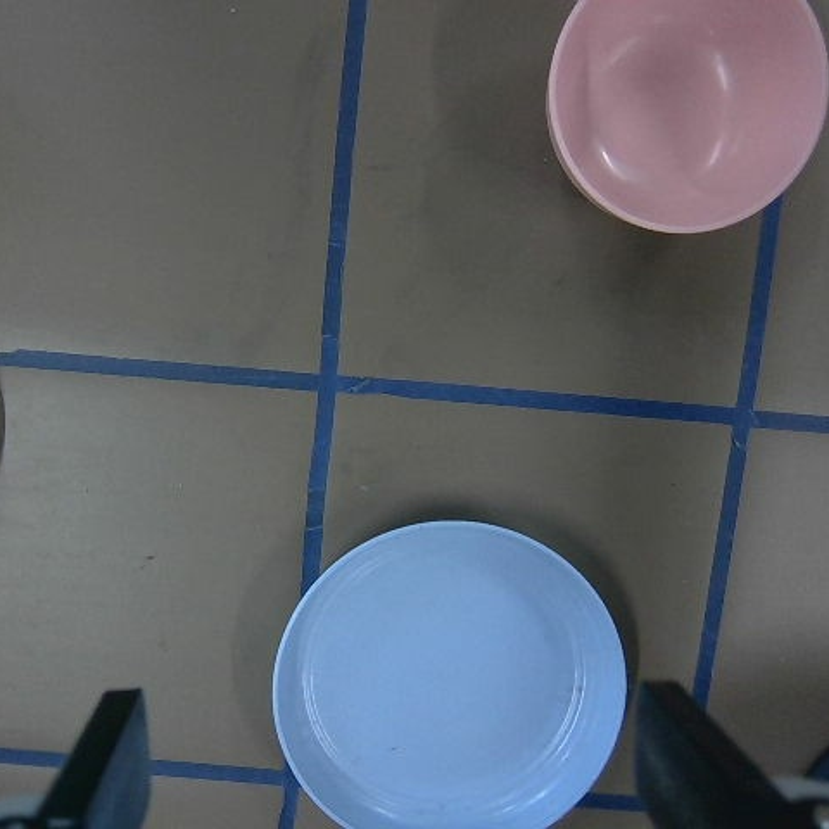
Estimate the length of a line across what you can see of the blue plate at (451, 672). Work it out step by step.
Actual span ≈ 19.8 cm
Opposite edges: (275, 675), (624, 675)
Apparent span = 624 - 275 = 349 px
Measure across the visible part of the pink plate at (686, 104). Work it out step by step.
Actual span ≈ 13.6 cm
Opposite edges: (548, 116), (824, 116)
Apparent span = 824 - 548 = 276 px
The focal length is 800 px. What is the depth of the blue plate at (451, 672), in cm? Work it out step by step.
Depth = focal length * actual span / apparent span = 800 * 19.8 / 349 = 45.4 cm
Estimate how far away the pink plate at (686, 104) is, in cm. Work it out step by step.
Depth = focal length * actual span / apparent span = 800 * 13.6 / 276 = 39.4 cm
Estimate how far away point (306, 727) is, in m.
0.47
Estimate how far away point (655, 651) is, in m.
0.48
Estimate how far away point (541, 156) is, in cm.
44.2
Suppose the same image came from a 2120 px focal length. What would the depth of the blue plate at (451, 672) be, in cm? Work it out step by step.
Depth = focal length * actual span / apparent span = 2120 * 19.8 / 349 = 120.3 cm
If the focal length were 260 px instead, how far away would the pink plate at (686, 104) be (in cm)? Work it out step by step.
Depth = focal length * actual span / apparent span = 260 * 13.6 / 276 = 12.8 cm
